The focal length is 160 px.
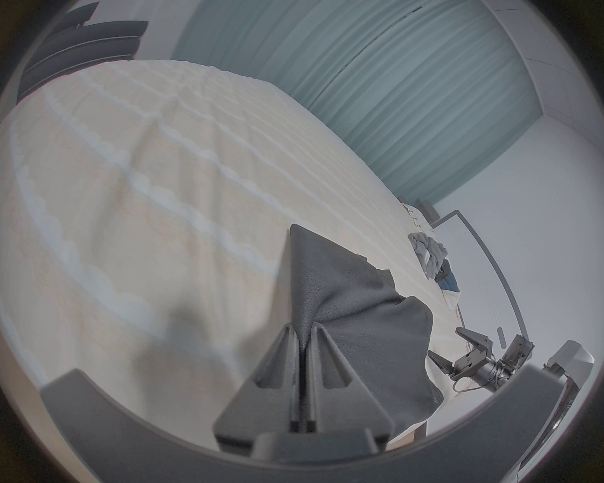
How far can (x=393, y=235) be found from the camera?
1.559 ft

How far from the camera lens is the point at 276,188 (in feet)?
0.661

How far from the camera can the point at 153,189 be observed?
0.097 meters

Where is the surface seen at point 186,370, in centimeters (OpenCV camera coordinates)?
(-6.2, 6.9, 6.2)

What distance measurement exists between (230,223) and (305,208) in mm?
113

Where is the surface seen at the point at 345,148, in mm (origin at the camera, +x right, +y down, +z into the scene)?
(278, -581, 912)

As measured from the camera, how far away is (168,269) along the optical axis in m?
0.083

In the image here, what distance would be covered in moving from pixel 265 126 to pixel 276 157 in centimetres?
11.7

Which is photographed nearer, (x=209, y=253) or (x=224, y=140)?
(x=209, y=253)

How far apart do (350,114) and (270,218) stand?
1519 mm

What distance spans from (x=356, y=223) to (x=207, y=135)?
289 millimetres

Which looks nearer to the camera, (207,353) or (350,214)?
(207,353)

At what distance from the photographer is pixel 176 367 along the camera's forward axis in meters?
0.059

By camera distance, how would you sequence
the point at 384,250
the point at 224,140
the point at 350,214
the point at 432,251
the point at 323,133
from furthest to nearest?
1. the point at 323,133
2. the point at 432,251
3. the point at 384,250
4. the point at 350,214
5. the point at 224,140

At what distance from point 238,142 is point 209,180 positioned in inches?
3.95

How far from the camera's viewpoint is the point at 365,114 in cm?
112.3

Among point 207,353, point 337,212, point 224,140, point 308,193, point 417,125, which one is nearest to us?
point 207,353

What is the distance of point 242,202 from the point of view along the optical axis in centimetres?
15.3

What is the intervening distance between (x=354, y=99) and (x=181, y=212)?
1.591 meters

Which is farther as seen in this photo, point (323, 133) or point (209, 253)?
point (323, 133)

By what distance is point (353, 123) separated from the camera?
119.6 cm

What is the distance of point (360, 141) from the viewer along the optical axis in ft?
4.240

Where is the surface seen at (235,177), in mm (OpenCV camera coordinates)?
(-71, -69, 163)
